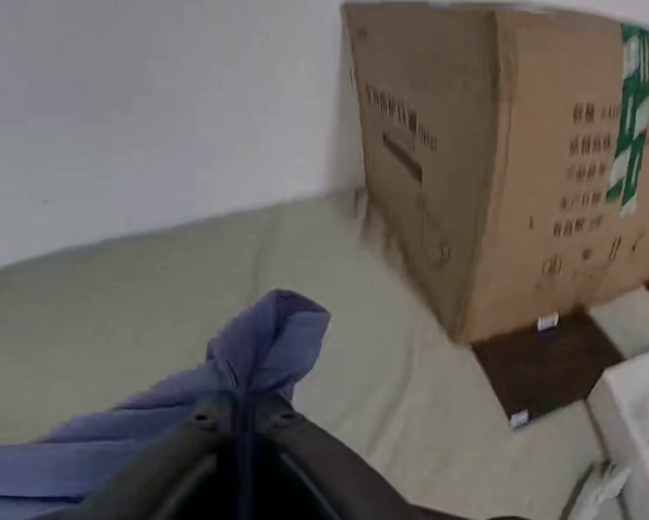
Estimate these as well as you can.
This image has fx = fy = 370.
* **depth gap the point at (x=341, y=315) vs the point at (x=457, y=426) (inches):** 7.6
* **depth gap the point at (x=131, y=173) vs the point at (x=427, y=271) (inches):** 7.5
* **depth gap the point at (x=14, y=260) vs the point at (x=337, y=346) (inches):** 12.4
